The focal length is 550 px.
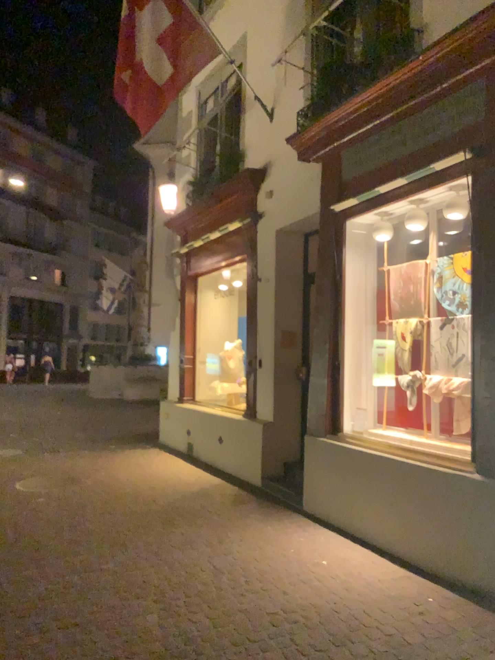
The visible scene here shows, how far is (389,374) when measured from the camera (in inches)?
191

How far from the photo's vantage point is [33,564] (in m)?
3.91

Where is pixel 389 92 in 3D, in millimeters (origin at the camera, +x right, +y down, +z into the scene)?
(1123, -1808, 4355)

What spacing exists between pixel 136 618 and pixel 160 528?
143 cm

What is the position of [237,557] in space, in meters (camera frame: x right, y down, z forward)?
(-0.07, 1.68, 3.97)

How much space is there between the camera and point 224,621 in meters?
3.08

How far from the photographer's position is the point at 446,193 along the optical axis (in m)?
4.15

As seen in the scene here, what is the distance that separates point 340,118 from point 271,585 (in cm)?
385

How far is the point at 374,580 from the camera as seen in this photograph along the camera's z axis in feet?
11.8

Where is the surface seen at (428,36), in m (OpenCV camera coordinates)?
(1.42, -2.24, 4.33)

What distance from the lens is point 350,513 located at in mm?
4500

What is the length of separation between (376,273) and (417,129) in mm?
1271

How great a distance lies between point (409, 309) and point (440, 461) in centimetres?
133

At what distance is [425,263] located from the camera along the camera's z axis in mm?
4438

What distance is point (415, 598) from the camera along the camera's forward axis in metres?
3.34

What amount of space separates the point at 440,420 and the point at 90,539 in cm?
289

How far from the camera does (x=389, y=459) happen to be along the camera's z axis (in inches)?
162

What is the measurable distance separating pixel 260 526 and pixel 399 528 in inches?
46.2
